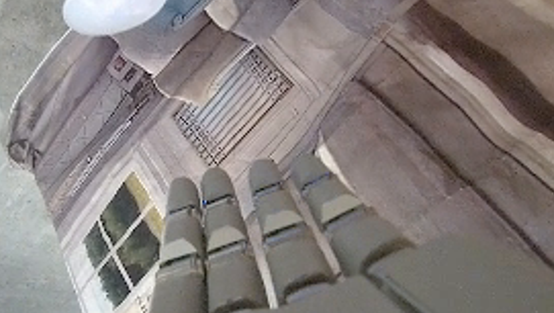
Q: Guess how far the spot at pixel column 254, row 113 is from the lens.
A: about 29.2 inches
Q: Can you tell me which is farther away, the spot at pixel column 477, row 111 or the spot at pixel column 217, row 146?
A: the spot at pixel column 217, row 146
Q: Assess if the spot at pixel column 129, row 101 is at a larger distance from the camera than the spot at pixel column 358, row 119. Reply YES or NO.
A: YES
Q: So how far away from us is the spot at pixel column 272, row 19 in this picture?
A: about 31.5 inches
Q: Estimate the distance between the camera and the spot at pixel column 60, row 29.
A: about 36.3 inches
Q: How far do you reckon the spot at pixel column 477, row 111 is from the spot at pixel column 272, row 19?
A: about 14.9 inches
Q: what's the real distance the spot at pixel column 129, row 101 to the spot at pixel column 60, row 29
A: about 8.4 inches
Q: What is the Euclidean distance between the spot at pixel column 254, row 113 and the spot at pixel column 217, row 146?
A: about 3.0 inches
